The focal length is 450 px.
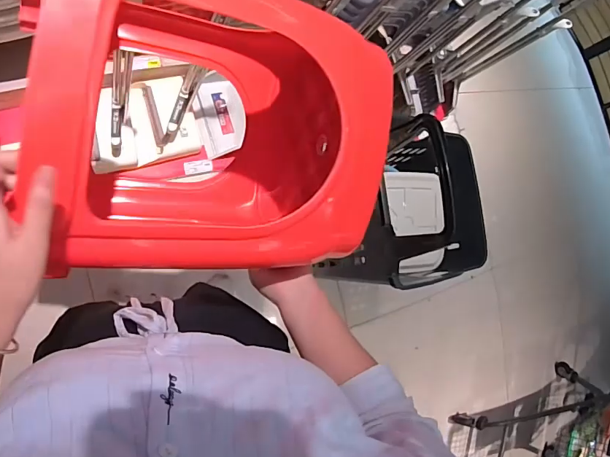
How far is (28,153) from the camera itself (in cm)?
28.0

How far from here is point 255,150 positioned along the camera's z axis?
68.9 centimetres

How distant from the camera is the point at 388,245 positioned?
3.071 feet

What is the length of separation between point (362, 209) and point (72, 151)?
0.303 meters

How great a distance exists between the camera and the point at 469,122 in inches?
79.18

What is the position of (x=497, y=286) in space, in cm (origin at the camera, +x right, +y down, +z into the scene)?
(91.6, 27.1, 197.5)

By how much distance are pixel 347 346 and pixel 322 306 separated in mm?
56

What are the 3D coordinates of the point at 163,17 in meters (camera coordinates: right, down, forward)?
(-0.188, -0.297, 0.561)

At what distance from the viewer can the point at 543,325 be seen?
6.959 feet

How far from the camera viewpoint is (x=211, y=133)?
1.440 m

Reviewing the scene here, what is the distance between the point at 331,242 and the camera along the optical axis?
498mm

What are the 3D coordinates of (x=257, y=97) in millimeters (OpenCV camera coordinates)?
(-69, -203, 680)

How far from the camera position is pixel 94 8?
287mm

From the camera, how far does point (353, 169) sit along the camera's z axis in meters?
0.473
